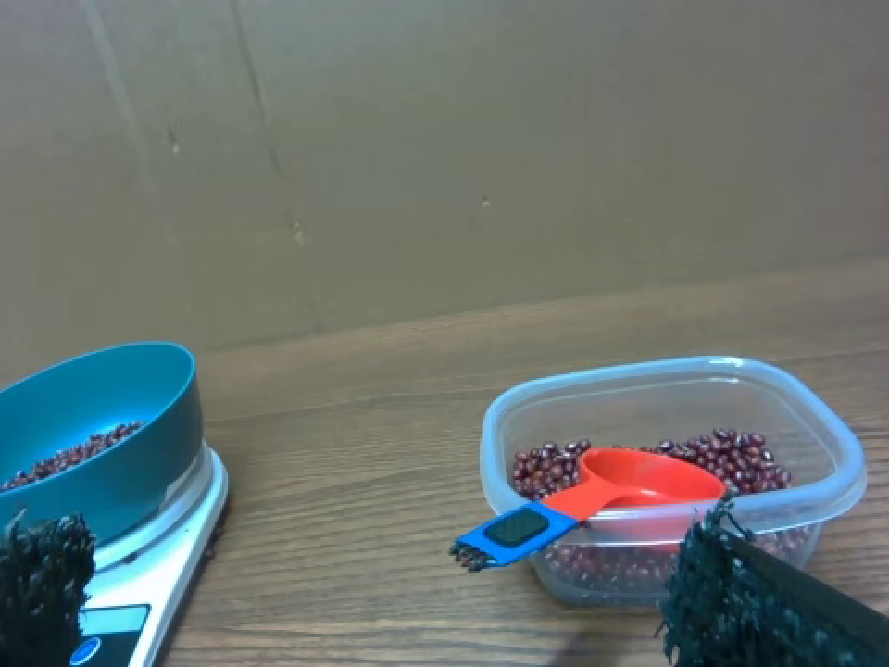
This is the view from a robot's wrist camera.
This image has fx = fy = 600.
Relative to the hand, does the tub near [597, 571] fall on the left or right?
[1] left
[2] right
2
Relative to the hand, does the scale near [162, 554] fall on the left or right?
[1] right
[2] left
2
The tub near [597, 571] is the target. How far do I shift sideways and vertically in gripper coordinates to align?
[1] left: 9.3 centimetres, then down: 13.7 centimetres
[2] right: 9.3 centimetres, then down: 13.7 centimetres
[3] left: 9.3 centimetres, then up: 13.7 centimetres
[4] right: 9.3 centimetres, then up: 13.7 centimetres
2
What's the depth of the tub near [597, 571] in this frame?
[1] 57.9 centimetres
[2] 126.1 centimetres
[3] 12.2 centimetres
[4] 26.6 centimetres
4
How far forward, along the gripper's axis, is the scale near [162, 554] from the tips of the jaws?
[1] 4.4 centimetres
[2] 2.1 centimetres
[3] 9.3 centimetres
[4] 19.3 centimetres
4
